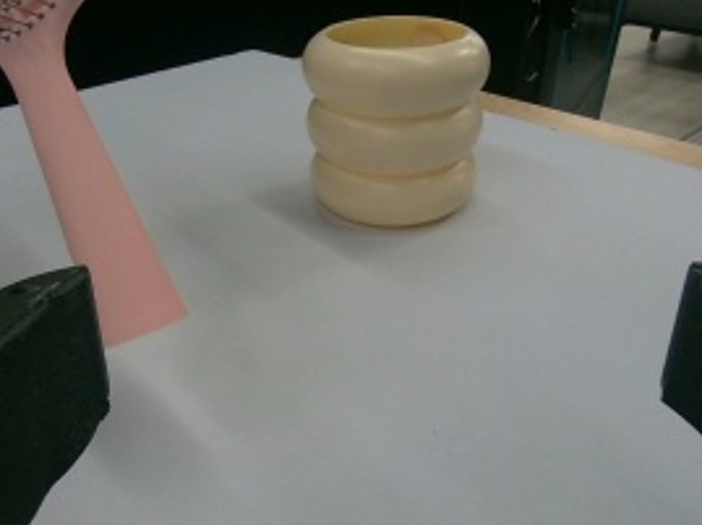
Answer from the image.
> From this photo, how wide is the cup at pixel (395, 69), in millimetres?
98 millimetres
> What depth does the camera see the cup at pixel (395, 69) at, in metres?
0.276 metres
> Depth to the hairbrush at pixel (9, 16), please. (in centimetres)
18.0 centimetres
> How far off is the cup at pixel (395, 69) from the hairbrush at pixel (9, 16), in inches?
6.5 inches
